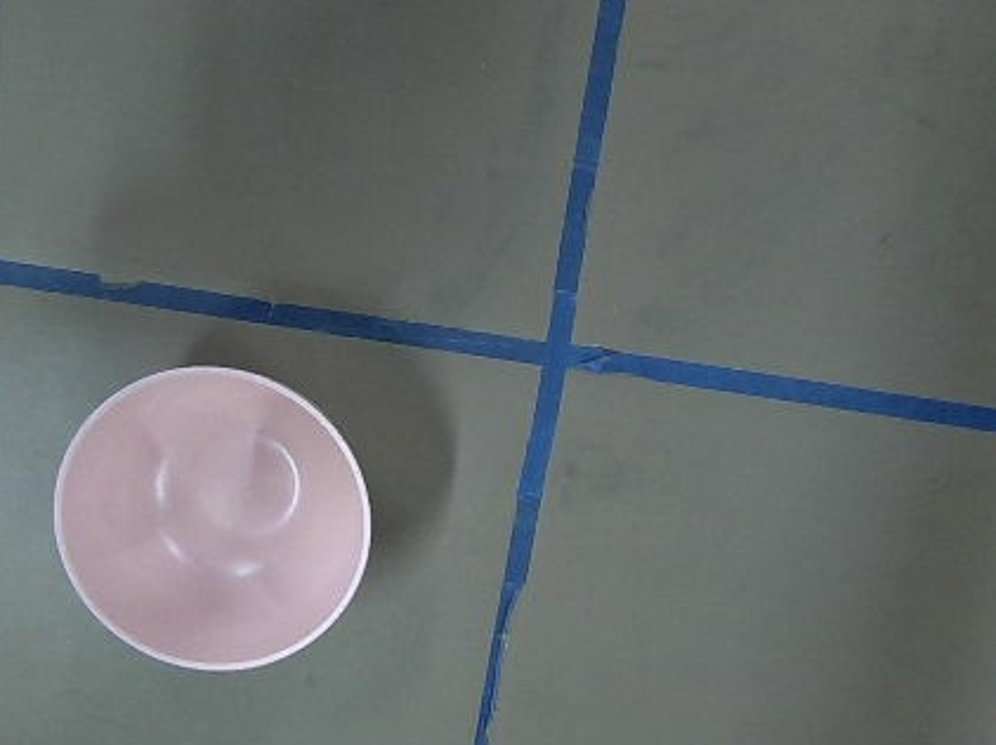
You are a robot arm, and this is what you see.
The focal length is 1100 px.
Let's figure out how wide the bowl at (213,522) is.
Around 4.6 in across.

